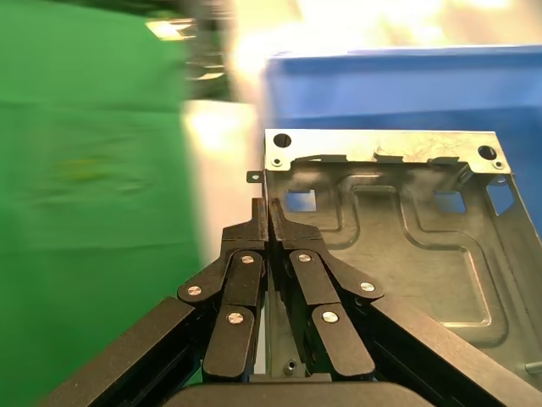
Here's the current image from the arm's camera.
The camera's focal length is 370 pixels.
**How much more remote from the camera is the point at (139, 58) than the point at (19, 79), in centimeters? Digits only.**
12.0

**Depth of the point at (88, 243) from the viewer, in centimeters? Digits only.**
48.7

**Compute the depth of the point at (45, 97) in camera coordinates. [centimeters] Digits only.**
57.3

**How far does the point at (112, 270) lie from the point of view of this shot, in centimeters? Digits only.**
48.1

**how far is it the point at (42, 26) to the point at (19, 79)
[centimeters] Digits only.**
13.9

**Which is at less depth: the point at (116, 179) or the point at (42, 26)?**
point at (116, 179)

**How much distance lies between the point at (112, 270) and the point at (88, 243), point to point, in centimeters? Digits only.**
5.1

